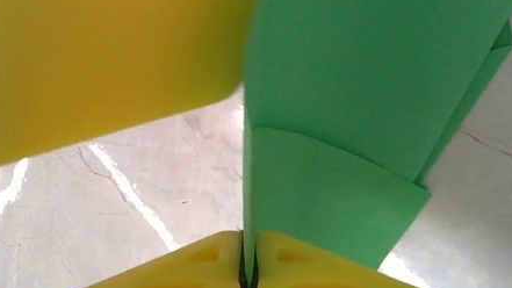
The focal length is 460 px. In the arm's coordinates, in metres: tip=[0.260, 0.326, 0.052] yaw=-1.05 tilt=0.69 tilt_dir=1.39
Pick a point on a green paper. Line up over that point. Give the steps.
Green paper: at (329, 198)
Spot straight below the gripper: (317, 209)
Offset right in the image ≈ 0.002 m
Offset up in the image ≈ 0.003 m
Image right, in the arm's axes = (cos(yaw), sin(yaw)) = (cos(-1.05), sin(-1.05)) = (0.498, -0.867)
Image up, in the arm's axes = (-sin(yaw), cos(yaw)) = (0.867, 0.498)
Move = offset right · image right + offset up · image up = 0.002 · (0.498, -0.867) + 0.003 · (0.867, 0.498) = (0.004, 0.000) m
Goal = tip + move = (0.260, 0.326) + (0.004, 0.000) = (0.264, 0.326) m
Length of the move = √(0.004² + 0.000²) = 0.004 m
Lined up to begin with (within 0.02 m)? 0.004 < 0.02, so yes
